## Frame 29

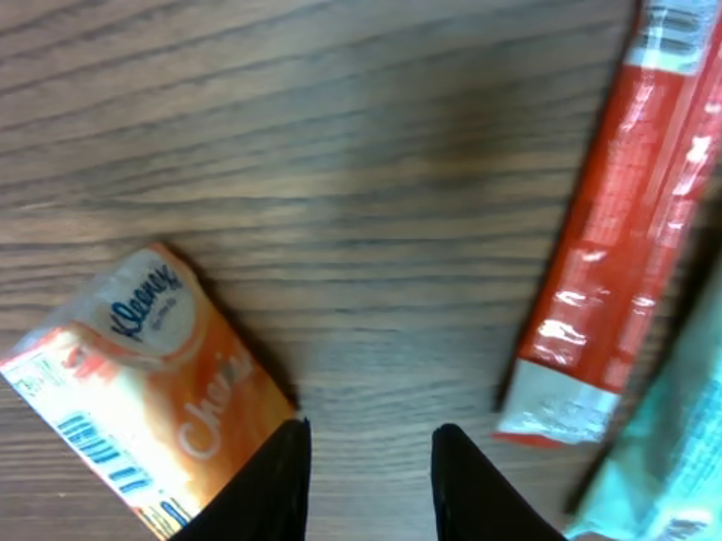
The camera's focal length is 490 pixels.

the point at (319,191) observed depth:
13.8 centimetres
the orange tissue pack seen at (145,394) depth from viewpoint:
11.2 centimetres
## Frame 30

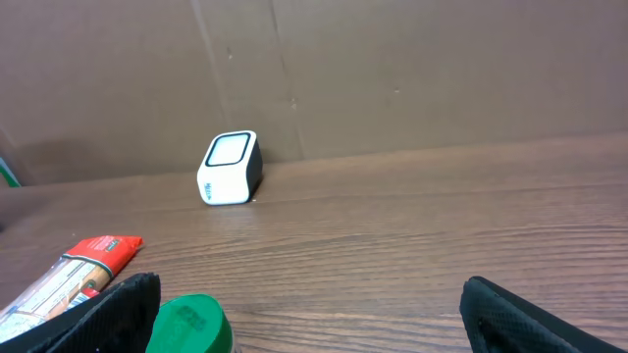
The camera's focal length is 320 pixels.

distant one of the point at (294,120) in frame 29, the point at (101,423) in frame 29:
the point at (294,120) in frame 29
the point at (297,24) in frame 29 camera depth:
12.2 centimetres
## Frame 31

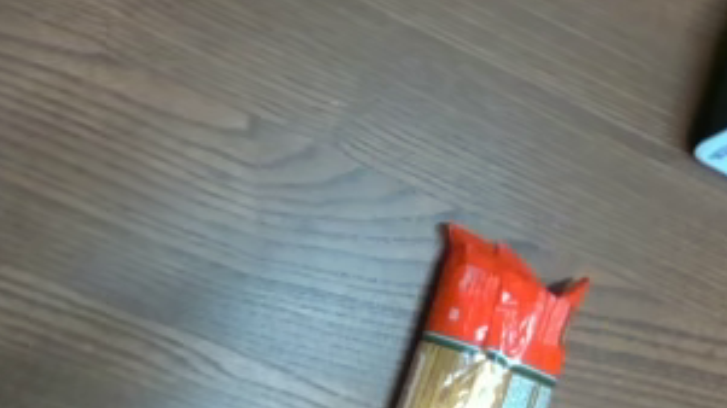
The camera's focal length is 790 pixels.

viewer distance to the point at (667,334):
49.4 centimetres
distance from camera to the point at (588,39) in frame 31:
50.4 centimetres
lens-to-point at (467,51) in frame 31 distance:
47.9 centimetres
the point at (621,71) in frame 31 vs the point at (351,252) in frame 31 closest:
the point at (351,252) in frame 31
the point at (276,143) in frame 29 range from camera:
13.5 centimetres
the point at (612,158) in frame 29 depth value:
11.9 centimetres
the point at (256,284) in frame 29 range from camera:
15.3 centimetres
